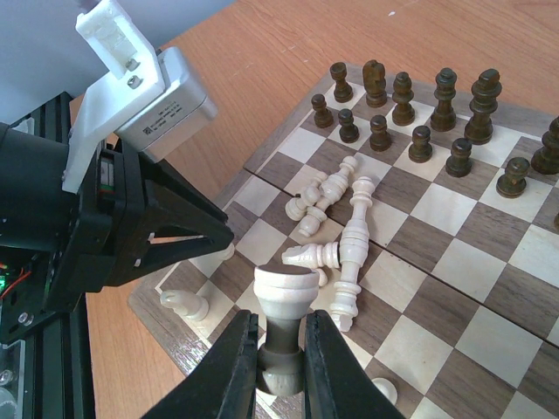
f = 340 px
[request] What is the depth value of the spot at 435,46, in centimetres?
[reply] 33.0
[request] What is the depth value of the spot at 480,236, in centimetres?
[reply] 20.5
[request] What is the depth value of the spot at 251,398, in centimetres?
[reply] 8.0
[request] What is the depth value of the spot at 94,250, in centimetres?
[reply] 15.1
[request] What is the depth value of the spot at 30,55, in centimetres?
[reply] 50.7
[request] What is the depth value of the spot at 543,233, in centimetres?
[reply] 19.4
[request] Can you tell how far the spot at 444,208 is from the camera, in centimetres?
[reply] 22.1
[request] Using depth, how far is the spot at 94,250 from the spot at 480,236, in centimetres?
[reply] 21.1
